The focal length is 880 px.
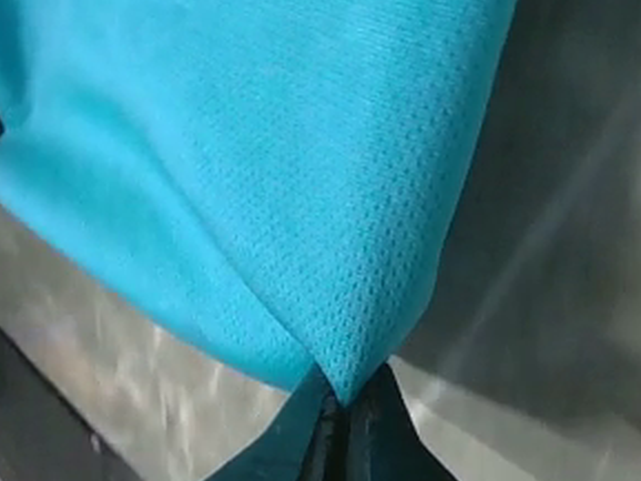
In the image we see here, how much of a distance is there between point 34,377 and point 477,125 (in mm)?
324

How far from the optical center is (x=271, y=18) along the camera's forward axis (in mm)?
158

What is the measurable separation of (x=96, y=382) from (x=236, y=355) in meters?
0.18

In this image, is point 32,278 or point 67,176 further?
point 32,278

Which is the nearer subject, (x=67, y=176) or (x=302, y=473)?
(x=302, y=473)

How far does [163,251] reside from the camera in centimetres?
20.0

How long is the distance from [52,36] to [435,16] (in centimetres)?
14.5

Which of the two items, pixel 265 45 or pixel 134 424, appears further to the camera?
pixel 134 424

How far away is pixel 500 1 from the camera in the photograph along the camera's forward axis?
0.12m

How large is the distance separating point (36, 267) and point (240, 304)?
0.20 metres

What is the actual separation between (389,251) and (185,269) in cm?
7.6

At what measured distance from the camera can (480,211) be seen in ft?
0.51

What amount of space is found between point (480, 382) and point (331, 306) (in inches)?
1.94

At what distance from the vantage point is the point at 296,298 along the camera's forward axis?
0.14 meters

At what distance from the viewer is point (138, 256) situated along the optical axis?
0.687 ft

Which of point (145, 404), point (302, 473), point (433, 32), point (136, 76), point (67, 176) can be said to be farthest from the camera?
point (145, 404)

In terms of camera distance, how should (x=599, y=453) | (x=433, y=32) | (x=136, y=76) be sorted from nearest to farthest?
(x=433, y=32), (x=599, y=453), (x=136, y=76)

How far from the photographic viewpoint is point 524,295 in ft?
0.50

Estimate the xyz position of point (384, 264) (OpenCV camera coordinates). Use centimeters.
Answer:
(1.0, 0.4, 12.8)

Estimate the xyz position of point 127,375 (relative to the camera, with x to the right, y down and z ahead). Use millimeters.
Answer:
(-68, 48, 315)

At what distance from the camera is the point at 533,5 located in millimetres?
131

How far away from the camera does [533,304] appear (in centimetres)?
15.2

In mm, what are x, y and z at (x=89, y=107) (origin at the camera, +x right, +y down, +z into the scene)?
(-58, -33, 226)
